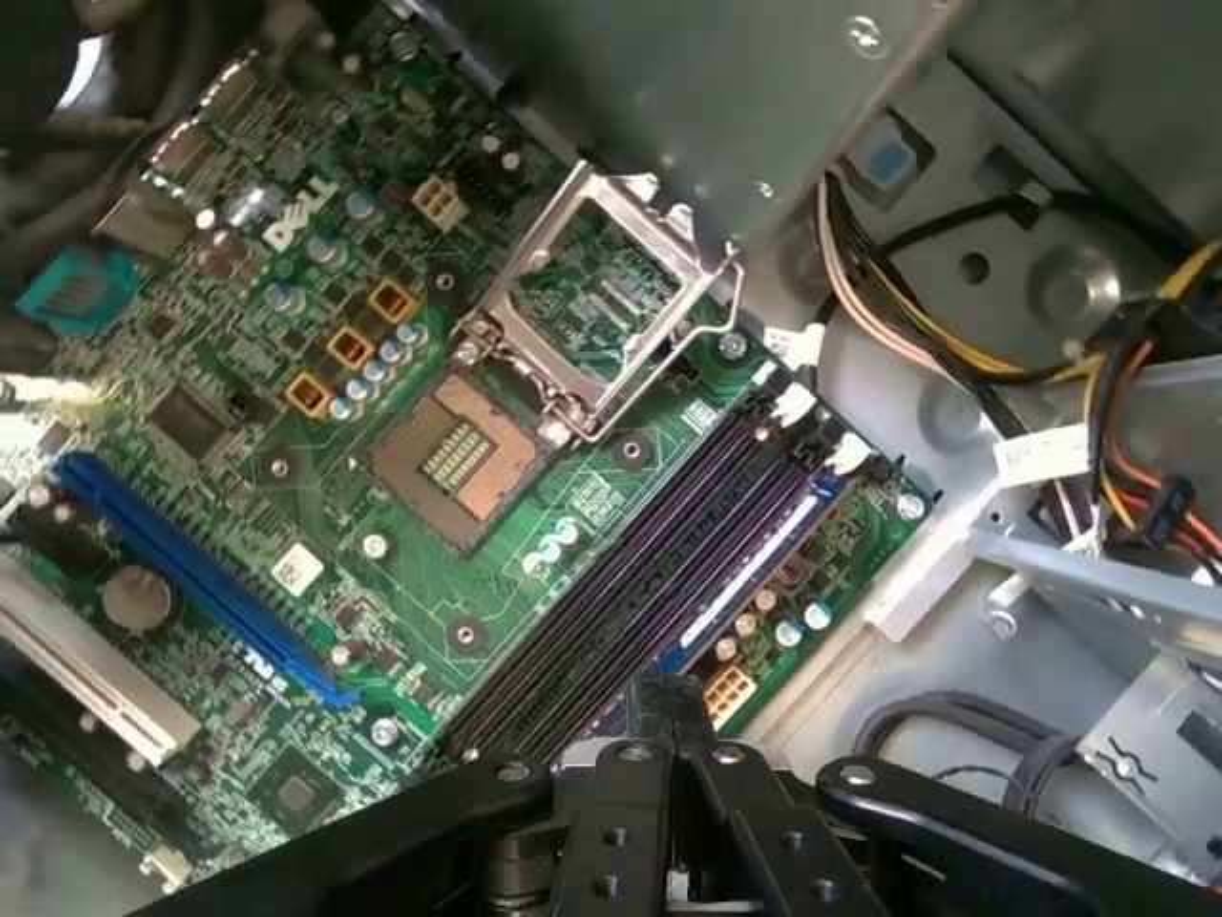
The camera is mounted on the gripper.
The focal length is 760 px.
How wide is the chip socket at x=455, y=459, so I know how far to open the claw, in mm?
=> Roughly 40 mm
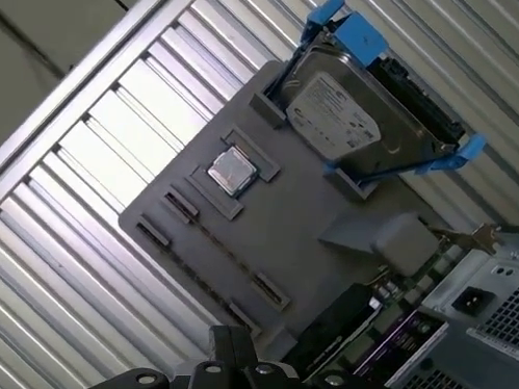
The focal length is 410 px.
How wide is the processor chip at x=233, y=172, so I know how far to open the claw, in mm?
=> Roughly 35 mm
